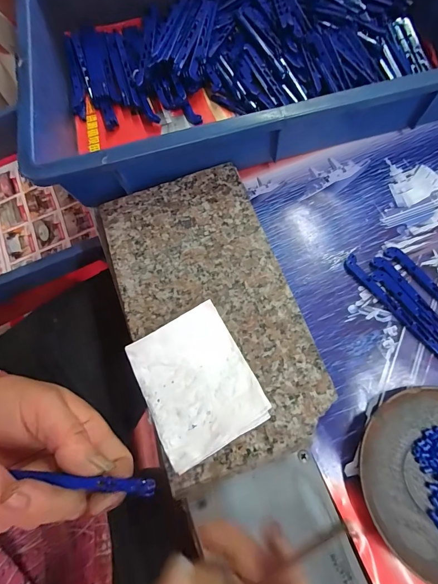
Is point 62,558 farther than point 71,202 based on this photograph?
No

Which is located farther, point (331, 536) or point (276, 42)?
point (276, 42)

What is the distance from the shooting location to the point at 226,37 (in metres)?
0.358

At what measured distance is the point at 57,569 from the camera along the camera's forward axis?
1.004ft

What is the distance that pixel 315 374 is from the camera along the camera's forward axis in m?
0.239

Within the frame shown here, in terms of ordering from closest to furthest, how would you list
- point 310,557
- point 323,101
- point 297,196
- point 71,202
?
point 310,557 < point 323,101 < point 297,196 < point 71,202

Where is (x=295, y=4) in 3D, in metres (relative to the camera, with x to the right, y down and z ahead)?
(0.090, -0.335, 0.334)

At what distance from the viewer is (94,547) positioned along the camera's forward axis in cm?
32.1

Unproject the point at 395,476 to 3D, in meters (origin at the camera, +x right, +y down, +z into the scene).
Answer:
(0.126, 0.127, 0.233)

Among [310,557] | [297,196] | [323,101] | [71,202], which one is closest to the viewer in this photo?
[310,557]

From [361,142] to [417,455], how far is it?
287 millimetres

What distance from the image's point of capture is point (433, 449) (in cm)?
23.2

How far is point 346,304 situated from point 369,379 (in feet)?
0.205

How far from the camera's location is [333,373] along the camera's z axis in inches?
10.21

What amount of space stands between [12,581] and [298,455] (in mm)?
209

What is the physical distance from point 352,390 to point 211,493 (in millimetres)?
128

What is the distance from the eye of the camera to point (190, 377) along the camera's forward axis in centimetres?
24.7

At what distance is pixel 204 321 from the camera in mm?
250

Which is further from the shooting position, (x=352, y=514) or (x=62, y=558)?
(x=62, y=558)

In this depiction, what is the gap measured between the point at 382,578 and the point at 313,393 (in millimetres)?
118

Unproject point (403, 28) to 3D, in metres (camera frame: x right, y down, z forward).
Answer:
(0.205, -0.293, 0.316)

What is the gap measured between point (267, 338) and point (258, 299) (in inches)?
1.27

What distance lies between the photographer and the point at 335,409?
25.2 cm
